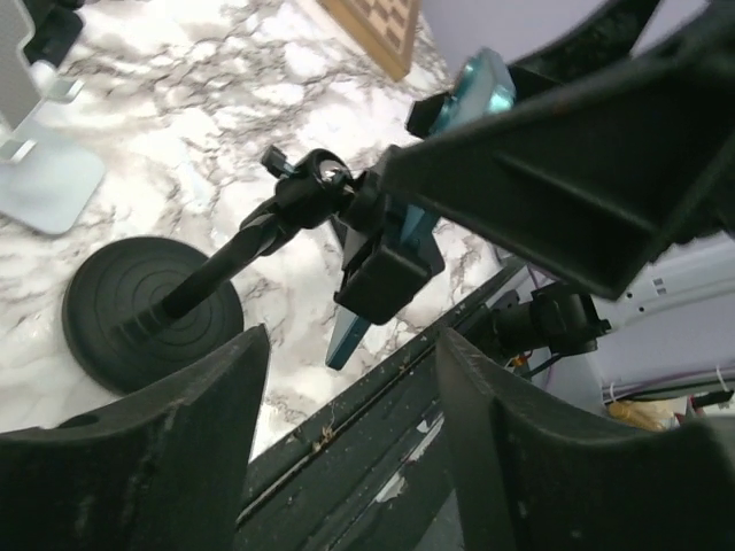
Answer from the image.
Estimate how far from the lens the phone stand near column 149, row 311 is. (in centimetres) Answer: 28.2 cm
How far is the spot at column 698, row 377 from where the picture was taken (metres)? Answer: 0.730 m
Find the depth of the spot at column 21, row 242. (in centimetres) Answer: 25.8 cm
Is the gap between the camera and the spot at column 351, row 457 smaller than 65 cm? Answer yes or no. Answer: yes
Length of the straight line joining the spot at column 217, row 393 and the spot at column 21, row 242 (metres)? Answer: 0.234 m
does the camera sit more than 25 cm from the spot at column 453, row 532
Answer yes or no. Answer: yes
